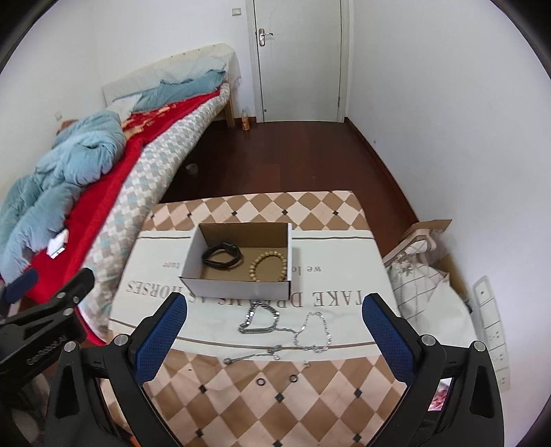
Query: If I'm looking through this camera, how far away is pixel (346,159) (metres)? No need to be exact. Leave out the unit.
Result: 1.50
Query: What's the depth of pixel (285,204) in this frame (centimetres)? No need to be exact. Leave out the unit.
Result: 51
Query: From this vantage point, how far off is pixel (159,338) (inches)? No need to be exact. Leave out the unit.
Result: 3
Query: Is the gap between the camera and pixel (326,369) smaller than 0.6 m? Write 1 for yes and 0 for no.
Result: 1
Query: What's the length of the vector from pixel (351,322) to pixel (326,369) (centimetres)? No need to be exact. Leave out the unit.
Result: 9
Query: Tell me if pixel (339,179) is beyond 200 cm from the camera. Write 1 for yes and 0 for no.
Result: 0
